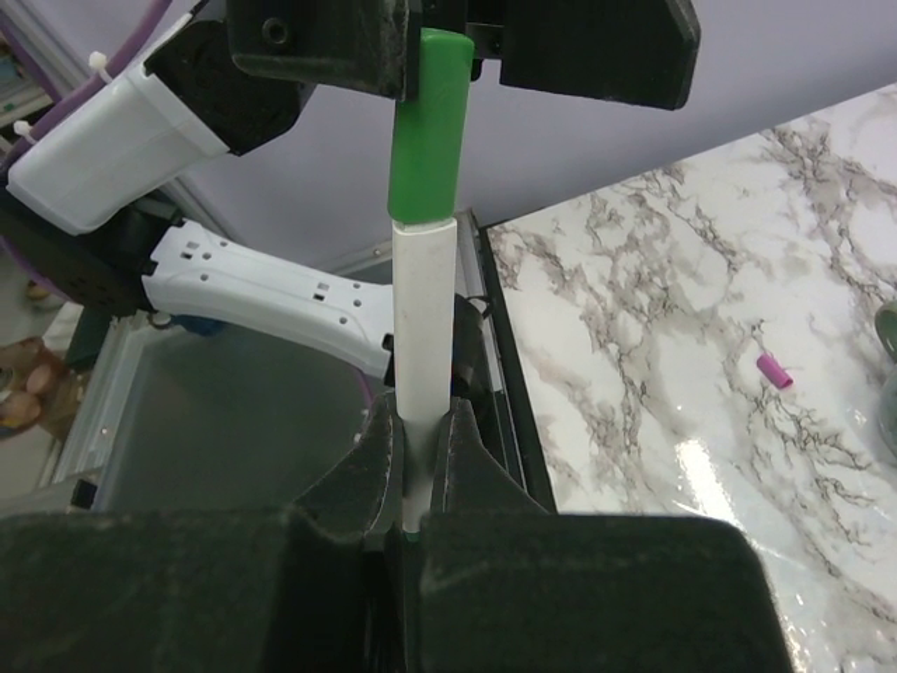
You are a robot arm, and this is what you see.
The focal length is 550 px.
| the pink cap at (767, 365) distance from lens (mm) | 456 |
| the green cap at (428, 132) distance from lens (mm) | 89 |
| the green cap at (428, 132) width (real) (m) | 0.01 |
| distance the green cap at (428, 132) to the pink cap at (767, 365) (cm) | 46 |
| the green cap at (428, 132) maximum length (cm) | 3 |
